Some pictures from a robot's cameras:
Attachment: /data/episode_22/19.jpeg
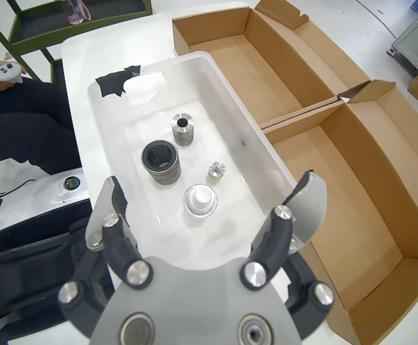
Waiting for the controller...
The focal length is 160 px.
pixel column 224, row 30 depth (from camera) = 39.0 cm
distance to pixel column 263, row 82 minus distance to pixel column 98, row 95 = 12.9 cm
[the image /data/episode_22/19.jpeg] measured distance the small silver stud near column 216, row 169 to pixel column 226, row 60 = 30.6 cm
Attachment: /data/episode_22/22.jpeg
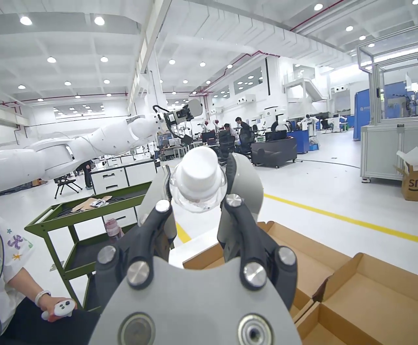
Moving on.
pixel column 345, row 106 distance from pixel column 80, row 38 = 819.0 cm
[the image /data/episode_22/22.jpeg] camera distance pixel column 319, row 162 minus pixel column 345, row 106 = -189.8 cm
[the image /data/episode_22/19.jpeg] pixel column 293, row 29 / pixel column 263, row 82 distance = 28.4 cm
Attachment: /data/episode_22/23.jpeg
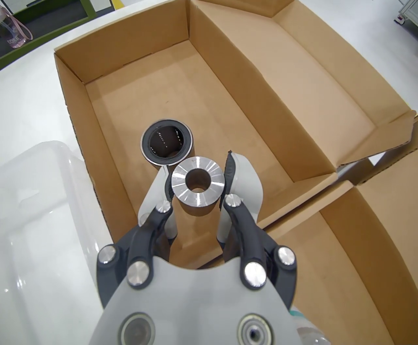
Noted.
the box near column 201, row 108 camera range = 23.5 cm
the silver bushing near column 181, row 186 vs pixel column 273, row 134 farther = pixel column 273, row 134
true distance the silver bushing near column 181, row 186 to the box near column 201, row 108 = 16.5 cm
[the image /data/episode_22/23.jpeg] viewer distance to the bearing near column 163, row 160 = 14.2 cm
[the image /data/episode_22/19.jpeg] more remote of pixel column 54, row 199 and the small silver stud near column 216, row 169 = pixel column 54, row 199
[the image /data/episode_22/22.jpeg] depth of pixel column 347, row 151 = 337.2 cm
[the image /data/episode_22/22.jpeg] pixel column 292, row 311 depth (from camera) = 36.3 cm
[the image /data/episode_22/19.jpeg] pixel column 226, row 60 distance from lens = 37.9 cm
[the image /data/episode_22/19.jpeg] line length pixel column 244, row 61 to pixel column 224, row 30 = 10.3 cm
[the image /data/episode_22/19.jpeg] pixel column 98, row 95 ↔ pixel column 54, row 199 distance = 43.3 cm
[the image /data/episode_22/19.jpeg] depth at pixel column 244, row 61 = 38.1 cm
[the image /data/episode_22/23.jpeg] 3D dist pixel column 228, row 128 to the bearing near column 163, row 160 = 12.0 cm
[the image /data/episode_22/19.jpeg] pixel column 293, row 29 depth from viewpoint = 45.2 cm
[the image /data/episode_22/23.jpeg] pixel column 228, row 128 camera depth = 22.4 cm
